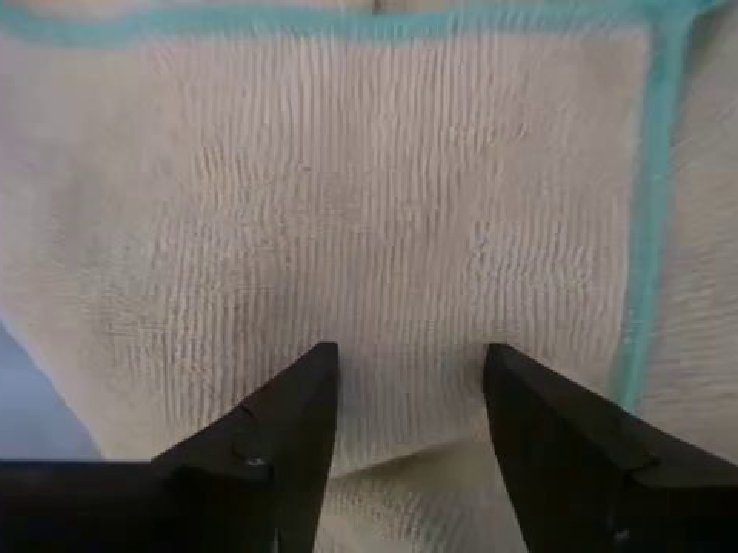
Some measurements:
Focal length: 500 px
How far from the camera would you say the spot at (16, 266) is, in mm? about 113 mm
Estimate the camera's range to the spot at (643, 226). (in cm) about 10.9 cm
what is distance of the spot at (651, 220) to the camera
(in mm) about 110 mm
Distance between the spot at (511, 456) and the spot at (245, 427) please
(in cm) about 4.8 cm
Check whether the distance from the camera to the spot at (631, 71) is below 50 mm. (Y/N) N
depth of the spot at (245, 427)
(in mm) about 66 mm
